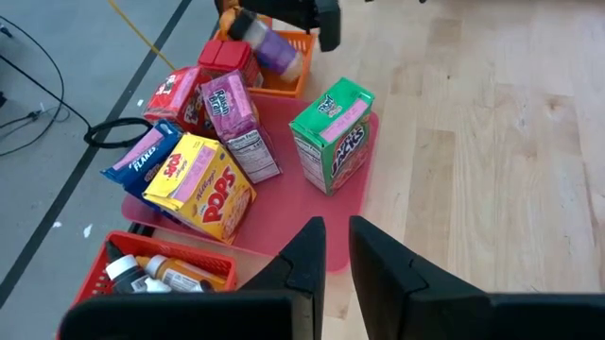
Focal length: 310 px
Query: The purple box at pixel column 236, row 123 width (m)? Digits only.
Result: 0.04
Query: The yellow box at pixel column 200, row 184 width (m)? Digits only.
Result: 0.08
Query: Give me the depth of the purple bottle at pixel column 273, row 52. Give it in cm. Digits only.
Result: 41
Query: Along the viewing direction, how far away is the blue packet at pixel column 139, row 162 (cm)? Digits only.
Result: 27
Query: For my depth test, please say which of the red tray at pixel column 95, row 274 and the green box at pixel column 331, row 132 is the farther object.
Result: red tray
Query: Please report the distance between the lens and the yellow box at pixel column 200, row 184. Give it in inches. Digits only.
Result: 11
